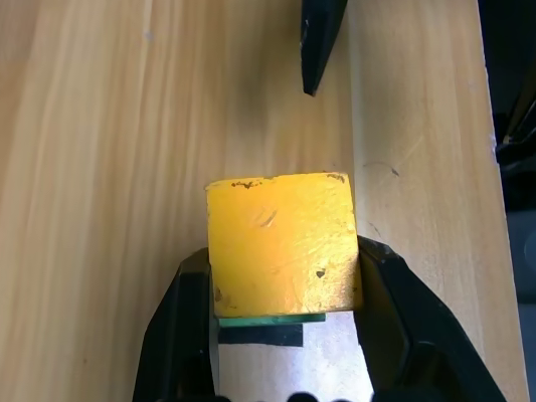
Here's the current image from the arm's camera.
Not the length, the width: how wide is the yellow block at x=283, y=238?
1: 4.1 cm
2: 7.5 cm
1
